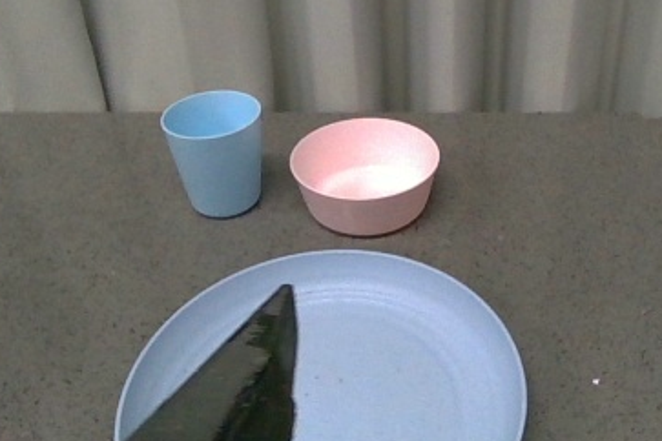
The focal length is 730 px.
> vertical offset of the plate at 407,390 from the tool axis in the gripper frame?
It's 26.7 centimetres down in the gripper's frame.
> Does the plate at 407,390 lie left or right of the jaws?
From what I can see, left.
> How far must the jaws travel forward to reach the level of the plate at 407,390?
21.6 centimetres along the approach axis.
